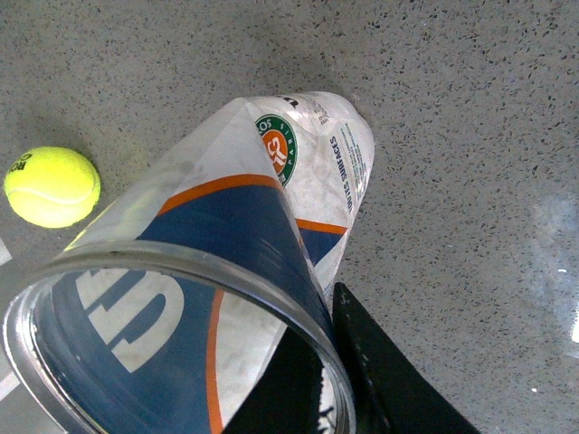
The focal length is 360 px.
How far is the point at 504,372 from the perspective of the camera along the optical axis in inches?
11.57

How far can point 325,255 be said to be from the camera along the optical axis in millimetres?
146

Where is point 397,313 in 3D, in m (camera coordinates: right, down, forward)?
(0.090, 0.076, 0.301)

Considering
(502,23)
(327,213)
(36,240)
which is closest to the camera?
(327,213)

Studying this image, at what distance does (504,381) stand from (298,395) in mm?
313

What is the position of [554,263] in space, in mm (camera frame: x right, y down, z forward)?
(180, 28, 243)

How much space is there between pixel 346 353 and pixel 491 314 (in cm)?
24.6

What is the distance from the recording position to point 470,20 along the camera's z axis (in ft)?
0.66

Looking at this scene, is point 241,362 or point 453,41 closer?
point 241,362

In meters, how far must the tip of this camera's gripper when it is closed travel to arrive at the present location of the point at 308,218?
0.05

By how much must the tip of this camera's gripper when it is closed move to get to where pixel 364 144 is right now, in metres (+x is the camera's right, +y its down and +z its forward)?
(0.034, -0.067, 0.107)

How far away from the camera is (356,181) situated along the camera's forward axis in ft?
0.61

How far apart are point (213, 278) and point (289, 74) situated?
0.21m

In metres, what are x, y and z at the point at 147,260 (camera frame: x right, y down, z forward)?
(-0.026, 0.007, 0.065)

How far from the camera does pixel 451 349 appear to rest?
0.30 metres

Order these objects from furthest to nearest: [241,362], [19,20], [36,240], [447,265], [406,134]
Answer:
1. [36,240]
2. [19,20]
3. [447,265]
4. [406,134]
5. [241,362]

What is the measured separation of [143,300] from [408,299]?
23.8 cm

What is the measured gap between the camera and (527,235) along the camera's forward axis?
0.24m

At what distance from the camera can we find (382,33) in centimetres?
21.7

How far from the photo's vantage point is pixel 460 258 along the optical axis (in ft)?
0.86

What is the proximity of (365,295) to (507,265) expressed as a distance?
0.11 meters

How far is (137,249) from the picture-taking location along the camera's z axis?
0.07 meters

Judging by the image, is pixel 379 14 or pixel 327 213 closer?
pixel 327 213

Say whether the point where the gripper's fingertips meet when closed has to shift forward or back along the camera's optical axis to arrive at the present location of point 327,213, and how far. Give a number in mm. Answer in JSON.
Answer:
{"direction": "forward", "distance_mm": 52}

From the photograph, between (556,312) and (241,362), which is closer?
(241,362)

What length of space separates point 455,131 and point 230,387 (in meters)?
0.20

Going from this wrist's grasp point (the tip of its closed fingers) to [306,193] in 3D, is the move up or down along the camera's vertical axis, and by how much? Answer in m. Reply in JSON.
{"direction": "up", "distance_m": 0.033}
